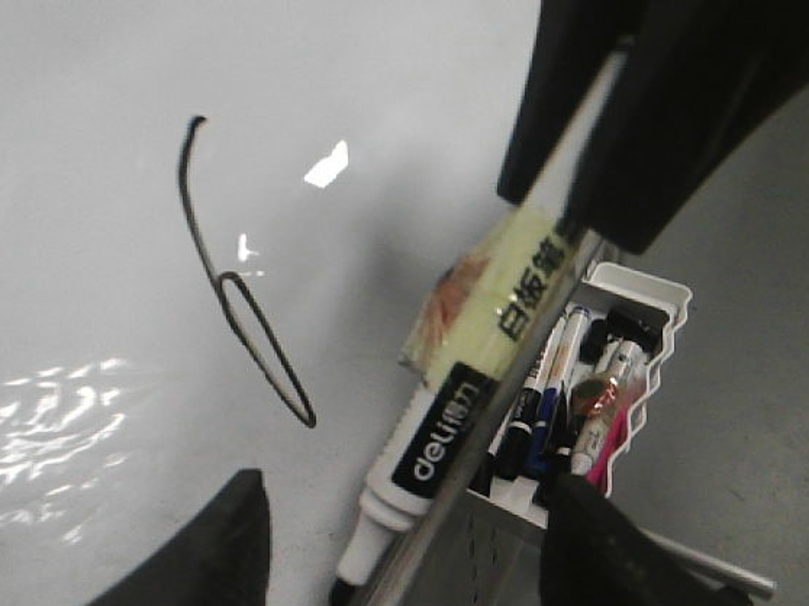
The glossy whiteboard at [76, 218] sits 14 centimeters from the gripper's fingertips.
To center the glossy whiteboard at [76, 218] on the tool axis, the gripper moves 9 centimeters to the left and 3 centimeters up.
